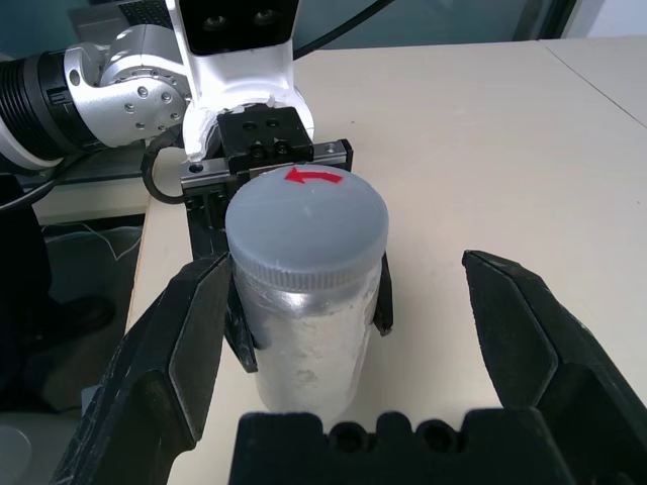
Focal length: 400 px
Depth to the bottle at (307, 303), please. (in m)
approximately 0.124 metres
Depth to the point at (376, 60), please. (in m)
approximately 0.647 metres
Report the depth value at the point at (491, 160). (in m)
approximately 0.456 metres
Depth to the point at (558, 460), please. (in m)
approximately 0.056 metres
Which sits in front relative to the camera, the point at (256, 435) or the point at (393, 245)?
the point at (256, 435)
